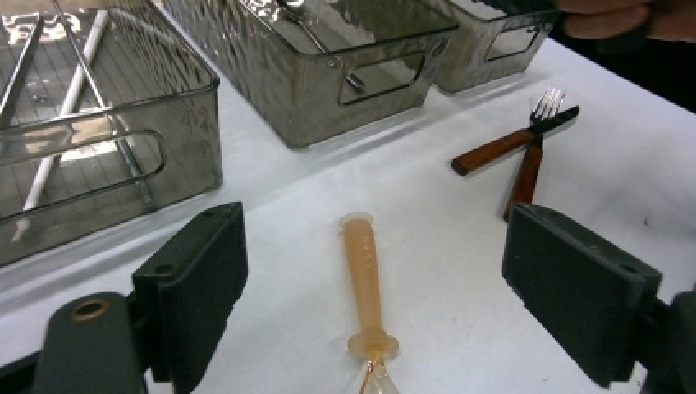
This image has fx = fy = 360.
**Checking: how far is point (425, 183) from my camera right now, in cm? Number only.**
27.0

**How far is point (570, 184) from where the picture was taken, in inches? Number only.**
11.9

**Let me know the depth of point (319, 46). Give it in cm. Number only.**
37.0

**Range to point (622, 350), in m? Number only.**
0.066

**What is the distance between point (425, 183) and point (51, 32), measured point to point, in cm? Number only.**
33.6

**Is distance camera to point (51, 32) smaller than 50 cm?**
yes

